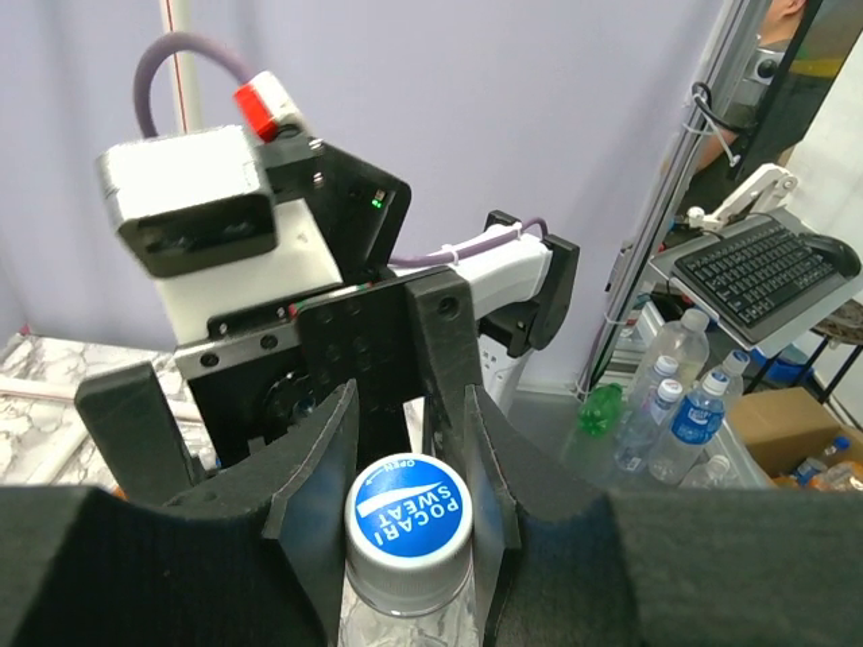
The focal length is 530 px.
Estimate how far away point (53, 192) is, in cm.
81.0
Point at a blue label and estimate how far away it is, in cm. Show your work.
Location: (409, 499)
Endpoints: (373, 544), (445, 471)
Size in pixels = sqrt((445 - 373)^2 + (544 - 471)^2) = 103 px
True size ≈ 2.3 cm
Depth = focal length * true size / size in pixels = 530 * 2.3 / 103 = 11.8 cm
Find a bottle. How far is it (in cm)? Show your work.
Location: (696, 421)
Endpoints: (674, 415), (710, 439)
Size in pixels = sqrt((710 - 674)^2 + (439 - 415)^2) = 43 px
True size ≈ 6.5 cm
Depth = focal length * true size / size in pixels = 530 * 6.5 / 43 = 80.1 cm
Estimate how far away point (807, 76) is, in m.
0.59
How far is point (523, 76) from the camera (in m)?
0.71
